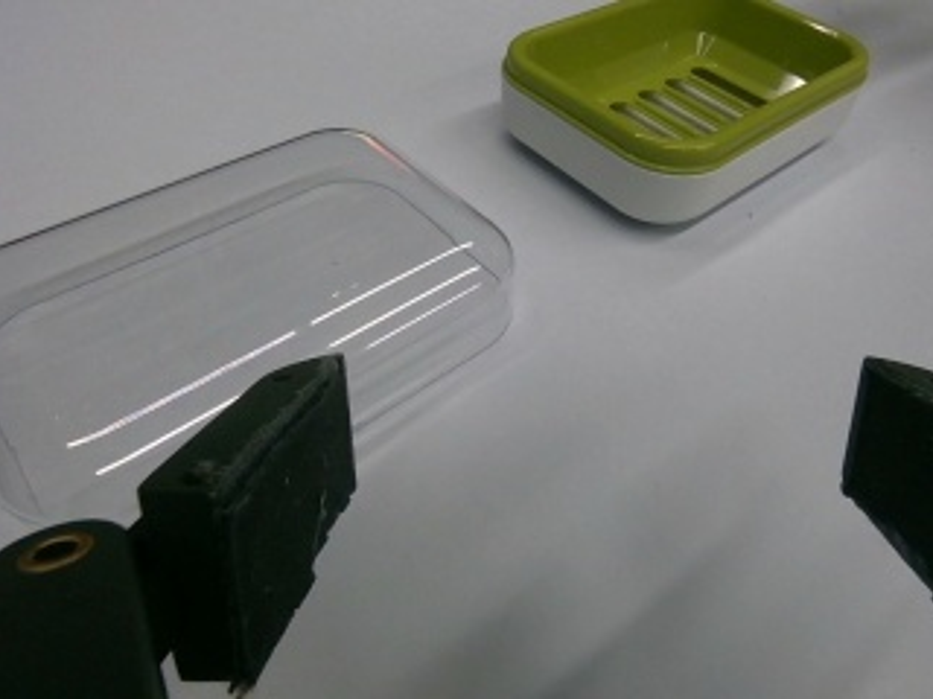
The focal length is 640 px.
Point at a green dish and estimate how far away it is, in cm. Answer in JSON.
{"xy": [680, 80], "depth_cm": 27.6}
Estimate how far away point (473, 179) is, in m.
0.241
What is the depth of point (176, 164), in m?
0.234
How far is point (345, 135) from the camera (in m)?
0.248
